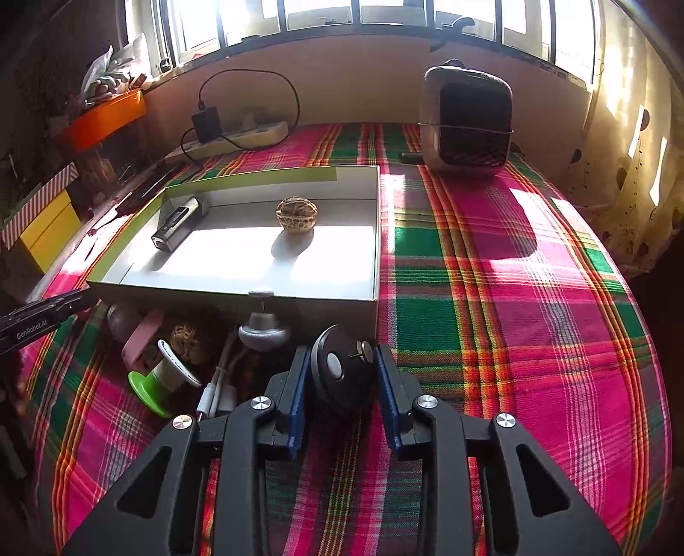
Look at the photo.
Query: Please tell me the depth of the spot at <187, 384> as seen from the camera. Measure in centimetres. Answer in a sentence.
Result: The spot at <187, 384> appears at a camera distance of 13.0 cm.
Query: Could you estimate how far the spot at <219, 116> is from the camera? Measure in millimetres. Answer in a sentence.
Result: The spot at <219, 116> appears at a camera distance of 451 mm.
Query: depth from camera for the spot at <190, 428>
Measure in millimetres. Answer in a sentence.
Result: From where the picture was taken, the spot at <190, 428> is about 61 mm away.
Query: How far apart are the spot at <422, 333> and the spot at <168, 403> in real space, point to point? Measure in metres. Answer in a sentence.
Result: The actual distance between the spot at <422, 333> and the spot at <168, 403> is close to 0.150 m.
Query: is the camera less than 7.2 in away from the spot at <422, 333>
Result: Yes
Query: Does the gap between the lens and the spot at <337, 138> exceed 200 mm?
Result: Yes
